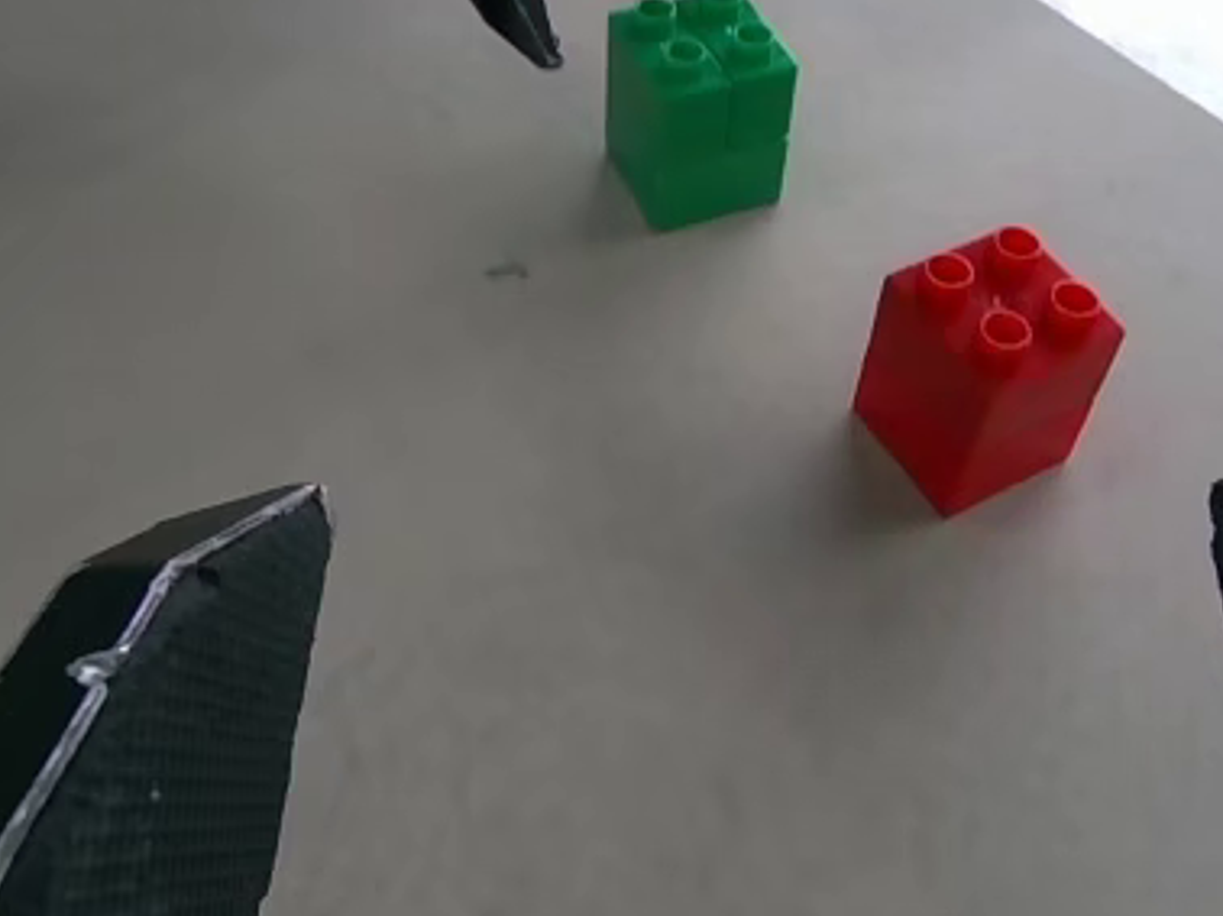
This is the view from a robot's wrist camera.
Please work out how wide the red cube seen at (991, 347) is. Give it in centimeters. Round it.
4 cm
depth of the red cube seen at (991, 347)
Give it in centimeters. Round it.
20 cm
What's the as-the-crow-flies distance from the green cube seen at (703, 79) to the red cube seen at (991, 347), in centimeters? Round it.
9 cm
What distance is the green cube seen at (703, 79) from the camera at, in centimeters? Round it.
25 cm
